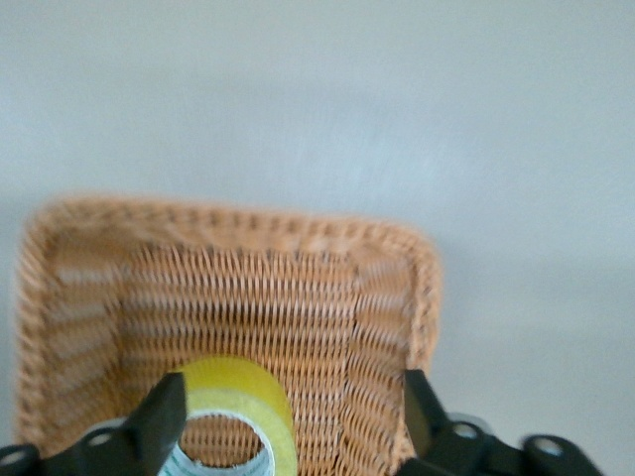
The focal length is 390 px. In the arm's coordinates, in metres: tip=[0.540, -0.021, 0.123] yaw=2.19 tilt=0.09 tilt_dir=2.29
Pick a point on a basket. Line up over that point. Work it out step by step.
Basket: pixel (298, 238)
Spot straight below the gripper: (289, 305)
Error right in the picture ~ 0.006 m
Error up in the picture ~ 0.053 m
Picture right, in the arm's axes = (cos(yaw), sin(yaw)) = (cos(2.19), sin(2.19)) = (-0.580, 0.814)
Picture up, in the arm's axes = (-sin(yaw), cos(yaw)) = (-0.814, -0.580)
Move = error right * picture right + error up * picture up = 0.006 * (-0.580, 0.814) + 0.053 * (-0.814, -0.580) = (-0.047, -0.026) m
New position = tip + move = (0.540, -0.021) + (-0.047, -0.026) = (0.493, -0.047) m
Length of the move = sqrt((-0.047)**2 + (-0.026)**2) = 0.054 m
Lined up before moving (within 0.02 m)? 0.054 >= 0.02, so no
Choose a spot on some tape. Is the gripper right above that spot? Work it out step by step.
Tape: pixel (237, 408)
Spot straight below the gripper: (289, 305)
Error right in the picture ~ -0.034 m
Error up in the picture ~ -0.051 m
Picture right, in the arm's axes = (cos(yaw), sin(yaw)) = (cos(2.19), sin(2.19)) = (-0.580, 0.814)
Picture up, in the arm's axes = (-sin(yaw), cos(yaw)) = (-0.814, -0.580)
Move = error right * picture right + error up * picture up = -0.034 * (-0.580, 0.814) + (-0.051) * (-0.814, -0.580) = (0.061, 0.002) m
New position = tip + move = (0.540, -0.021) + (0.061, 0.002) = (0.601, -0.019) m
Length of the move = sqrt(0.061**2 + 0.002**2) = 0.061 m
Lined up (within 0.02 m)? 0.061 >= 0.02, so no
